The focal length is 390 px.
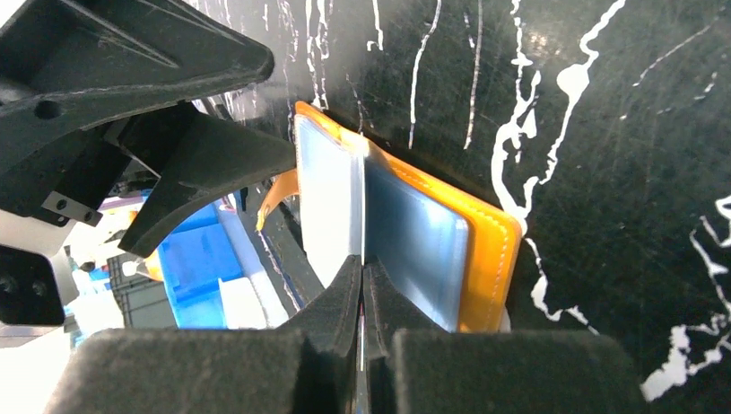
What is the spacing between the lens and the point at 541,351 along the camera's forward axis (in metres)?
0.032

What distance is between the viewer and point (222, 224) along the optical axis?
0.685 metres

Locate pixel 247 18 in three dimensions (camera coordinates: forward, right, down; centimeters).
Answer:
(28.2, -8.6, -13.7)

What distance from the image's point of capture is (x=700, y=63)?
67 millimetres

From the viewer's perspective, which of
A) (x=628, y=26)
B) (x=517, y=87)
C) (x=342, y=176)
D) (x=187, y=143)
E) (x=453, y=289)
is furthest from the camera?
(x=187, y=143)

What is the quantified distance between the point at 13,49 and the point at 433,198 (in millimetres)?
156

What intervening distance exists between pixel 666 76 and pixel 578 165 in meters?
0.025

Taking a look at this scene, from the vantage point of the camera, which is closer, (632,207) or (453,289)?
(632,207)

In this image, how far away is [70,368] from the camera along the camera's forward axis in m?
0.032

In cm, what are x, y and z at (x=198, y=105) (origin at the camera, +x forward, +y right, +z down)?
(52.1, -22.3, -13.6)

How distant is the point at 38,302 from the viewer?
0.613 ft

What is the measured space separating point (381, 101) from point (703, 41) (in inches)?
4.13

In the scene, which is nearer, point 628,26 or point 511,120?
point 628,26

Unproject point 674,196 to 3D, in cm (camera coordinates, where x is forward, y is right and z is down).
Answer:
(7.5, 6.0, -0.2)

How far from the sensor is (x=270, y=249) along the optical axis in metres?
0.405

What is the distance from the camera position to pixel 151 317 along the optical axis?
2.716 m

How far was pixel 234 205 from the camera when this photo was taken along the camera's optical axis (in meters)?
0.527

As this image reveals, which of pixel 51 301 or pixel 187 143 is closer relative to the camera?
pixel 51 301

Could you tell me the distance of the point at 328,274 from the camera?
0.715 ft

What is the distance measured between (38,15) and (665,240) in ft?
0.668

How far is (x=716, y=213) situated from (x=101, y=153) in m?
0.254

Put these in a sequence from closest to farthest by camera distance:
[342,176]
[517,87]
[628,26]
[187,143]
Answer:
[628,26] < [517,87] < [342,176] < [187,143]

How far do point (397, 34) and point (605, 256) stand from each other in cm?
9.7
